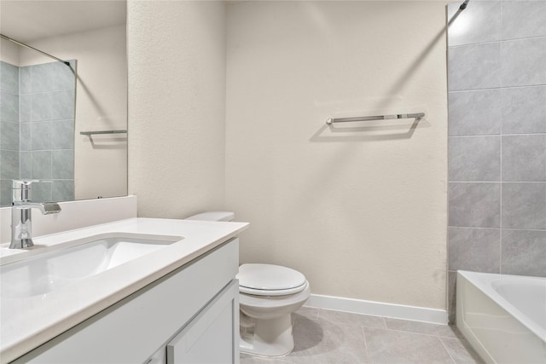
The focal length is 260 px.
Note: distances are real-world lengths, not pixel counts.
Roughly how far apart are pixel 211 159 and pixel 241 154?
277 mm

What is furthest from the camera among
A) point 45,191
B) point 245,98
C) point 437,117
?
point 245,98

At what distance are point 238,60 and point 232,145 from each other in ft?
2.21

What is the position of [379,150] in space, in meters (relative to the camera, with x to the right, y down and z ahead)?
(0.73, -0.22, 1.81)

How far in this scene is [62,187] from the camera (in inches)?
36.7

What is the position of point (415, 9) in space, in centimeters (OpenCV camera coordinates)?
(95, -114, 174)

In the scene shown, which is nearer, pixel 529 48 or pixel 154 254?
pixel 154 254

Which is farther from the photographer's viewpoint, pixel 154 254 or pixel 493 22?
pixel 493 22

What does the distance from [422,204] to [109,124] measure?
73.1 inches

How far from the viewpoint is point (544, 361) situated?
979mm

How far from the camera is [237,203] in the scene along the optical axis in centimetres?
208

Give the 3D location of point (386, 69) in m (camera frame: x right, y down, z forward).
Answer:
(0.77, -0.77, 1.79)

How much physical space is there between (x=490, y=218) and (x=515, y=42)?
1088mm

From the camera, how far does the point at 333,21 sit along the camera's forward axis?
188cm

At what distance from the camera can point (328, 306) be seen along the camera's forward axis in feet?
6.23

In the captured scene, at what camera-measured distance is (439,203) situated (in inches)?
68.0

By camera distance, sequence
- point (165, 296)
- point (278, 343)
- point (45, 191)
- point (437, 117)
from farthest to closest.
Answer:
point (437, 117), point (278, 343), point (45, 191), point (165, 296)

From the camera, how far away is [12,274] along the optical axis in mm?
610

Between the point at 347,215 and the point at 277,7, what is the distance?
1.64 metres

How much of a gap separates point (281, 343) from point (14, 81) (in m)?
1.60

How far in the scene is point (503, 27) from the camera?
5.29 ft

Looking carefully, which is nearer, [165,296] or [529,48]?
[165,296]

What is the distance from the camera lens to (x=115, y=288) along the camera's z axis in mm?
456
